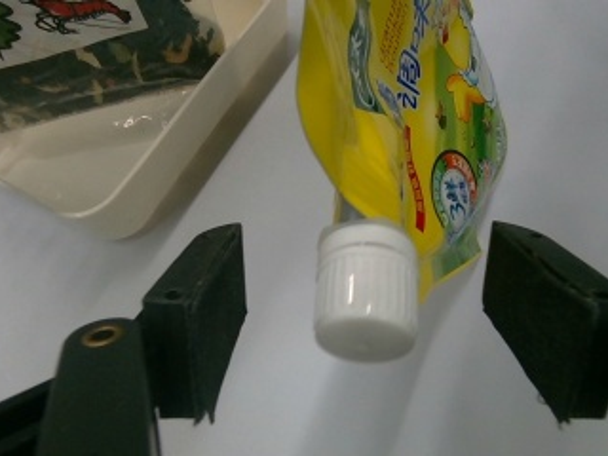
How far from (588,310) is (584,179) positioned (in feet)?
0.747

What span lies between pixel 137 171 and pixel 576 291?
208mm

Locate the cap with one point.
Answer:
[367, 293]

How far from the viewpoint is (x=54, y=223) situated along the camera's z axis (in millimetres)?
269

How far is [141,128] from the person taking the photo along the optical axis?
285 millimetres

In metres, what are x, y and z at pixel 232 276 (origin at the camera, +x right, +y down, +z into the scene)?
(-0.016, 0.011, 0.092)

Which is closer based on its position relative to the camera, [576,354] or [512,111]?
[576,354]

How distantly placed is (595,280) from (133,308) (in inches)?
9.05

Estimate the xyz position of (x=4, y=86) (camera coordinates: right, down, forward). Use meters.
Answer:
(-0.157, -0.075, 0.222)

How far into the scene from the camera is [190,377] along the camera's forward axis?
0.230ft

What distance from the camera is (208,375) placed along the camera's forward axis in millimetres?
76

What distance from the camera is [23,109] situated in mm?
240

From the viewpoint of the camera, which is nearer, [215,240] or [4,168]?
[215,240]

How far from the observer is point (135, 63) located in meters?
0.236

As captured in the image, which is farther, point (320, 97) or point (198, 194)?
point (198, 194)

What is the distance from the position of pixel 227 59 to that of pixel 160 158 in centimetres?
7.4

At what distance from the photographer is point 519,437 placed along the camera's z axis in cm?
19.8

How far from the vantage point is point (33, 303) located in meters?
0.248
